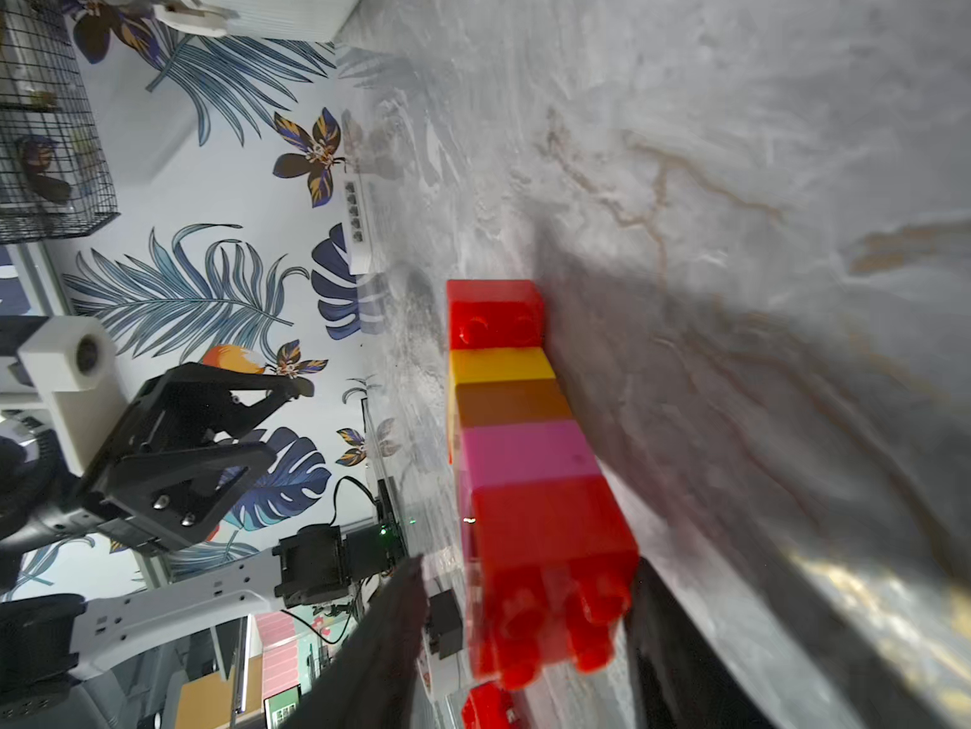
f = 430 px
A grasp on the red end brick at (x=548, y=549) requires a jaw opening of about 3 cm.
